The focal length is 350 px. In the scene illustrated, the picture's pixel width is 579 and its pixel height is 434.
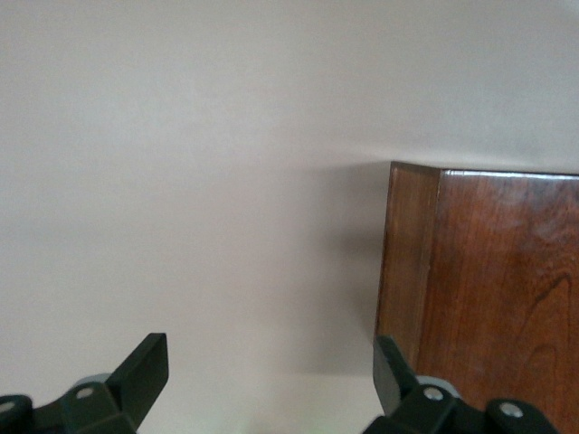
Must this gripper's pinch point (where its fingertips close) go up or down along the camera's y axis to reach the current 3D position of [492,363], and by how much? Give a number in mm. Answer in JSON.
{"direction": "down", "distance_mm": 112}

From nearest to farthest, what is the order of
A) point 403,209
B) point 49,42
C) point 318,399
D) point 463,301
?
point 463,301 < point 403,209 < point 49,42 < point 318,399

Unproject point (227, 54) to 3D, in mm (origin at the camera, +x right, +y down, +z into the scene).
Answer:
(-103, -265, 557)

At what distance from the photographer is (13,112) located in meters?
0.580

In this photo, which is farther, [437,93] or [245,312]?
[245,312]

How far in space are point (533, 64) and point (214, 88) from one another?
510 millimetres

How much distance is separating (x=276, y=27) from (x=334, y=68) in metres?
0.110

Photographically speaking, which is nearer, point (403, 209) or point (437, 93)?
point (403, 209)

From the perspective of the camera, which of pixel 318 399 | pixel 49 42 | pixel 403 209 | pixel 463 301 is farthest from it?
pixel 318 399

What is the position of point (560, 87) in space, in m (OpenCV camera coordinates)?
(0.430, -0.215, 0.558)

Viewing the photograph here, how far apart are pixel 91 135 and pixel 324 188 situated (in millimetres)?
402

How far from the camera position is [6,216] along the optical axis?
0.616 meters

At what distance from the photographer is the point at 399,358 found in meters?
0.127

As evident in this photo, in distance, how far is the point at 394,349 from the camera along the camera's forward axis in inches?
5.33

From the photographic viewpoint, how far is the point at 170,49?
556 millimetres

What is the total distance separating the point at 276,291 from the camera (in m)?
0.637

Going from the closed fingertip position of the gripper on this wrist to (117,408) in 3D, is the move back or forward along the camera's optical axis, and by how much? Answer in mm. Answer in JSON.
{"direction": "back", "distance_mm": 65}

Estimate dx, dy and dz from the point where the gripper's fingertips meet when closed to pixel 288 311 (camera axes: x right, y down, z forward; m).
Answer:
(0.003, 0.104, 0.480)

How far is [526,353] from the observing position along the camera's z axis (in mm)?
421

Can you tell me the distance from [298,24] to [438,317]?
47.2cm

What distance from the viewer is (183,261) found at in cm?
62.8

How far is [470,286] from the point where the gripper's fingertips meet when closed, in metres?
0.325

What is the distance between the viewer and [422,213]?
0.432 meters

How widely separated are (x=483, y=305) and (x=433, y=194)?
14.4 centimetres

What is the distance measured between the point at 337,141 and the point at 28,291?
627 millimetres

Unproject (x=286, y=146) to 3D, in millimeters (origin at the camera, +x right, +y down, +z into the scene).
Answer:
(-10, -123, 585)
